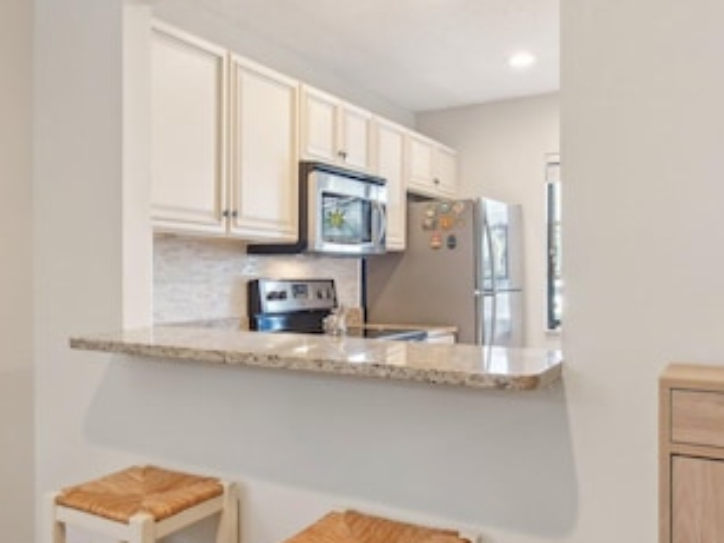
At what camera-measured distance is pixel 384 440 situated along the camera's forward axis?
163 centimetres

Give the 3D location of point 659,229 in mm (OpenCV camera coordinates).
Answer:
(581, -82, 1393)

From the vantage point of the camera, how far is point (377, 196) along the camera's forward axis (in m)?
3.72

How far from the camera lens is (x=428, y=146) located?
15.0 feet

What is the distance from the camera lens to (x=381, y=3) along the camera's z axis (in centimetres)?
307

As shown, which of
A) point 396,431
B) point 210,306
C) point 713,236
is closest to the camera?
point 713,236

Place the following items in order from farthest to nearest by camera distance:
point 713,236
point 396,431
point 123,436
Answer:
point 123,436
point 396,431
point 713,236

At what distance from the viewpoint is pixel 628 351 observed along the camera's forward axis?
141 centimetres

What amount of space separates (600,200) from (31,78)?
1.94 m

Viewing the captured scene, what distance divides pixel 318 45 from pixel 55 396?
234cm

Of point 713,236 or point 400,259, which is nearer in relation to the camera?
point 713,236

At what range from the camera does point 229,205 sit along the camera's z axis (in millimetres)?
2632

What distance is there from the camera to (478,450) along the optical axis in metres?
1.53

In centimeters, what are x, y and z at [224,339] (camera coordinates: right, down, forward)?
(-40, 20, 181)

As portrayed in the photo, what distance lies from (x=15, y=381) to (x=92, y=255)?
1.81 feet

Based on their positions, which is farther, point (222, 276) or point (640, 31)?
point (222, 276)

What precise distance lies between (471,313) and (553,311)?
1031 millimetres

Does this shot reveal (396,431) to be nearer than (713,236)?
No

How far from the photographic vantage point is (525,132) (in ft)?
15.6

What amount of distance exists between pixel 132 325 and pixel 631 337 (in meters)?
1.47

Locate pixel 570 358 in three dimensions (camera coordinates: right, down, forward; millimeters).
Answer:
(434, 189, 1460)

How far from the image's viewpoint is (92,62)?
2118 millimetres

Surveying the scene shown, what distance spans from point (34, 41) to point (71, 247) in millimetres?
778
